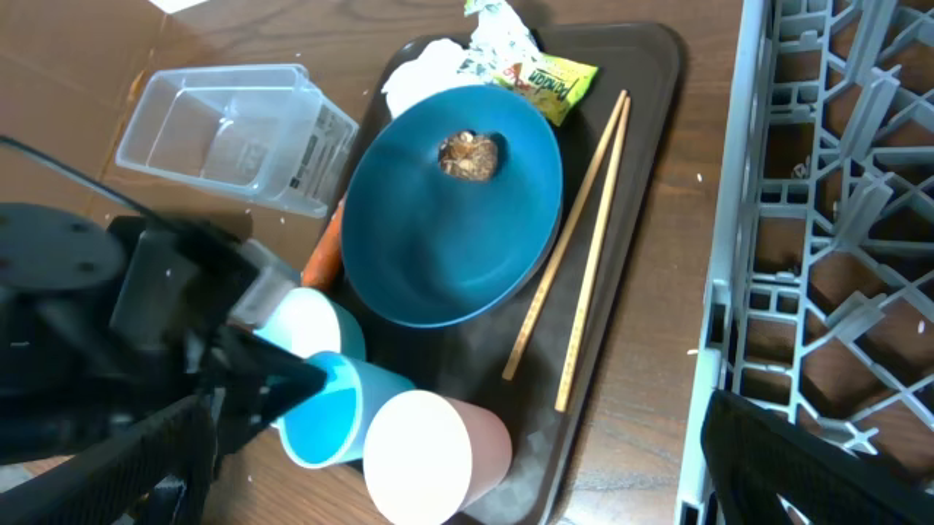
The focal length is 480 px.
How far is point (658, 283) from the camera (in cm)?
32.0
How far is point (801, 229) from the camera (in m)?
0.28
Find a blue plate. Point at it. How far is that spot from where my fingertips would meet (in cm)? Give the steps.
Where the fingertips would meet: pixel (461, 433), depth ≈ 9.5 cm
Blue plate: pixel (445, 235), depth ≈ 41.4 cm
Ahead = object depth − fingertip depth = 41.4 − 9.5 = 31.9 cm
Right of the fingertips ≈ -1.4 cm
Down from the fingertips ≈ -5.6 cm
Straight-line distance = √(ahead² + right² + down²) = √(31.9² + (-1.4)² + (-5.6)²) = 32.4 cm
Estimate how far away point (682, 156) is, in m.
0.34
